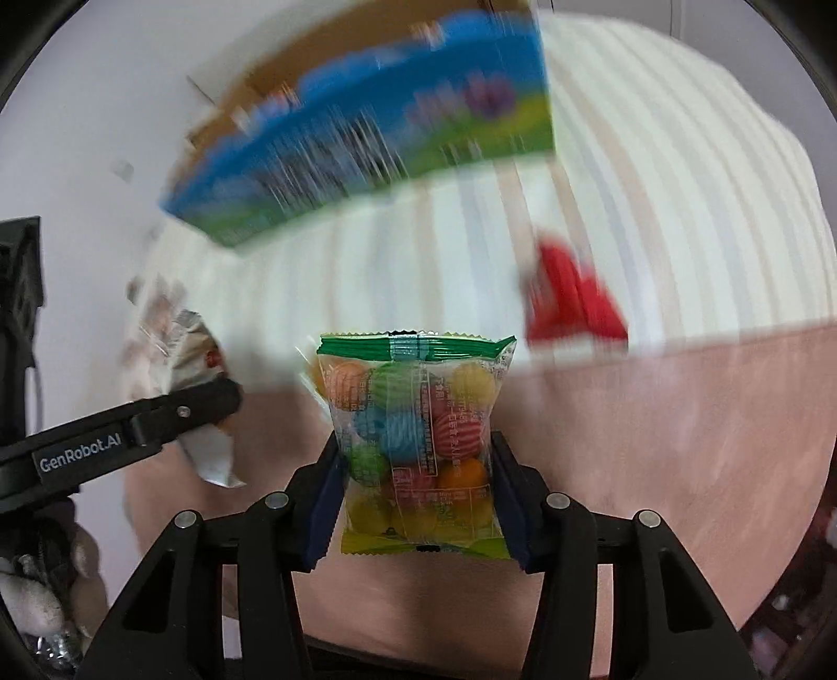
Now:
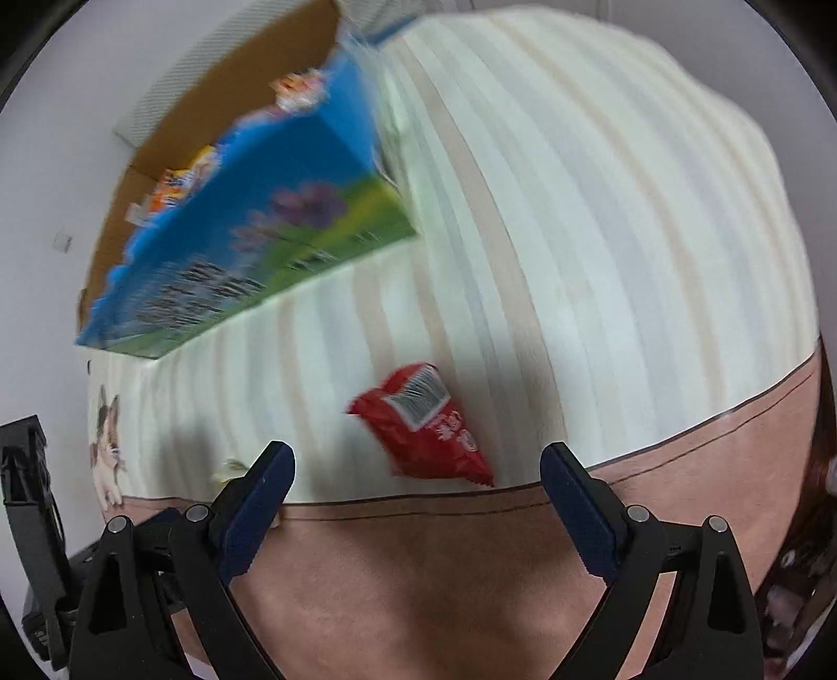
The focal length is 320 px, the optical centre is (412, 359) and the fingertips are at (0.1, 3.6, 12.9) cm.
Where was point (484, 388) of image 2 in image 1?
[619, 270]
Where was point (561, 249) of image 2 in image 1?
[668, 180]
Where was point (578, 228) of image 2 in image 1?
[677, 171]
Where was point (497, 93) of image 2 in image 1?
[608, 72]
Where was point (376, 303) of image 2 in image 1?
[519, 197]
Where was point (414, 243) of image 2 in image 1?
[551, 156]
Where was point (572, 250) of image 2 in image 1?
[675, 184]
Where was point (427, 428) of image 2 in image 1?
[589, 283]
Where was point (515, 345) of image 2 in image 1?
[642, 239]
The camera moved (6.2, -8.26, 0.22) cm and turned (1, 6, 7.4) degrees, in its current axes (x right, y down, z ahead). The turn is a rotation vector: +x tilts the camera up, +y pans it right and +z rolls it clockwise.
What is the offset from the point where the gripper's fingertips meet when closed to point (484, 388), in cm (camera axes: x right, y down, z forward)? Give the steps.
Same point in image 1: (619, 270)
Lens distortion: too large to triangulate
Depth ≈ 17.4 cm
Right of the camera = (x − centre x) × depth / focal length = (484 − 412) × 17.4 / 320 = 3.9 cm
Down from the camera = (y − centre y) × depth / focal length = (388 − 359) × 17.4 / 320 = 1.6 cm
Offset = (right, down, depth) − fingertips = (3.9, 1.6, 17.4) − (0.1, 3.6, 12.9) = (3.8, -2.0, 4.5) cm
Between the fingers? no
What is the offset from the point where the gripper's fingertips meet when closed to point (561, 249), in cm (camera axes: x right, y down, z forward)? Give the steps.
Same point in image 1: (668, 180)
Lens distortion: too large to triangulate
Depth ≈ 16.6 cm
Right of the camera ≈ 8.8 cm
Down from the camera ≈ -6.5 cm
Offset = (right, down, depth) − fingertips = (8.8, -6.5, 16.6) − (0.1, 3.6, 12.9) = (8.7, -10.1, 3.7) cm
Between the fingers? no
